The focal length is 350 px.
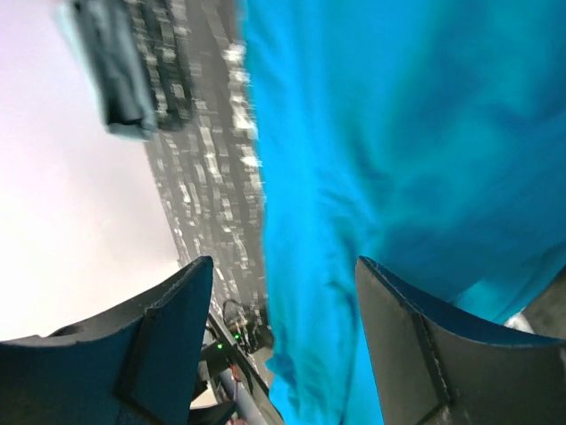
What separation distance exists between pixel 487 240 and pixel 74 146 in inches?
30.48

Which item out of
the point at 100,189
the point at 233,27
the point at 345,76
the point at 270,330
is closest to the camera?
the point at 345,76

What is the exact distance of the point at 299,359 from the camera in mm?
329

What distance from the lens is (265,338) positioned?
1.550 ft

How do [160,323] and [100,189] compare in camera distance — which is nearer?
[160,323]

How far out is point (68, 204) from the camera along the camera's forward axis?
2.432ft

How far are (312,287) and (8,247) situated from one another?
73.9cm

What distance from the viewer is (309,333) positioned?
0.959ft

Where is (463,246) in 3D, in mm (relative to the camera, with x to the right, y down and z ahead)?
(72, 14, 137)

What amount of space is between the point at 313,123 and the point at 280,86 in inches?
1.60

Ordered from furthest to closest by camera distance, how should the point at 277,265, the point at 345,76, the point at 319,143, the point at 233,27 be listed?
the point at 277,265, the point at 233,27, the point at 319,143, the point at 345,76

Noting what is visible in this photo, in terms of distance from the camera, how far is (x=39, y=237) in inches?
28.99

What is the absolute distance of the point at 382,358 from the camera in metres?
0.107

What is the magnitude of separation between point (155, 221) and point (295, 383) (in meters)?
0.622

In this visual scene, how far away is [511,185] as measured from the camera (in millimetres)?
114

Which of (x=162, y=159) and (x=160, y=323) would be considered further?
(x=162, y=159)

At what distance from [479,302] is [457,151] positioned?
63mm

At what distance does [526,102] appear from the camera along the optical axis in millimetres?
103

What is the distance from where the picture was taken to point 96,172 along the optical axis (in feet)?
2.450

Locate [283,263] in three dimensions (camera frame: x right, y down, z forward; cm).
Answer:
(0.0, 4.4, 30.1)

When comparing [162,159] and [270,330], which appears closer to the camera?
[270,330]

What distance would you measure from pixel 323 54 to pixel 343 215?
82 mm

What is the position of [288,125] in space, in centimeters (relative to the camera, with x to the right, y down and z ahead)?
(0.4, -5.4, 21.7)
